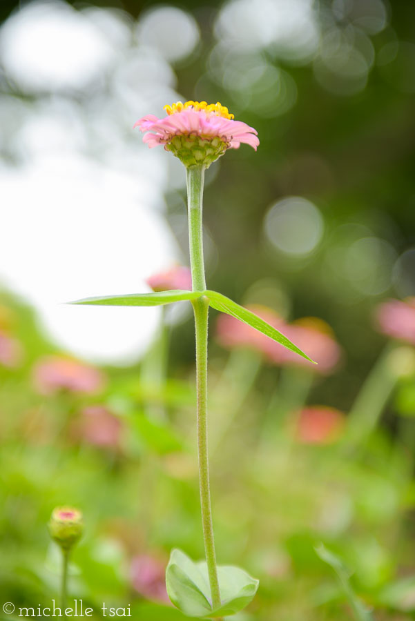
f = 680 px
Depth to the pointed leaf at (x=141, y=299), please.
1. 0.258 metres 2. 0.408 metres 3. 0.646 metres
1. 0.258 metres
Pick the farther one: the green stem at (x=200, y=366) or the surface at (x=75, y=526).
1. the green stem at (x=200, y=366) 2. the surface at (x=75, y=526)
2. the surface at (x=75, y=526)
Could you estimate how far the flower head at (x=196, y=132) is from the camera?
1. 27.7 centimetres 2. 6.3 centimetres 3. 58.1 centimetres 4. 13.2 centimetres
1. 27.7 centimetres
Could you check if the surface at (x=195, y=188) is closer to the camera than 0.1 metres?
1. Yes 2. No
2. No
